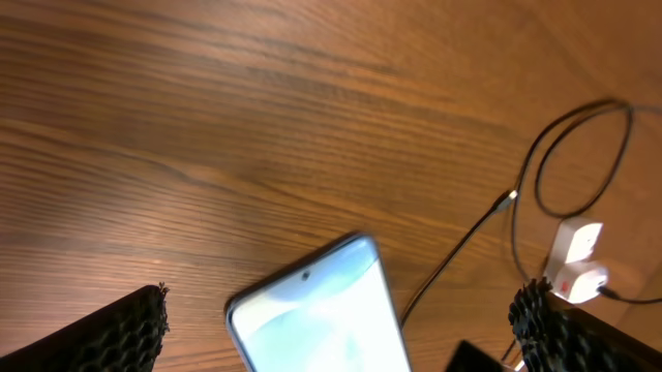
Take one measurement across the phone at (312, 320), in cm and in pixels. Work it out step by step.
Physical size ≈ 17.2 cm
Endpoints: (234, 342), (390, 299)
Size in pixels = √((390 - 234)² + (342 - 299)²) = 162 px
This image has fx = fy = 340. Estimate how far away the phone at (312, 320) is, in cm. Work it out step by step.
Depth = focal length · physical size / size in pixels = 340 · 17.2 / 162 = 36.1 cm
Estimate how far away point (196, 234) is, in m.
0.265
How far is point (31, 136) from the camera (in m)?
0.201
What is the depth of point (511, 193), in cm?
39.3
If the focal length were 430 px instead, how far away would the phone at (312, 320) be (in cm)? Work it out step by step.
Depth = focal length · physical size / size in pixels = 430 · 17.2 / 162 = 45.7 cm
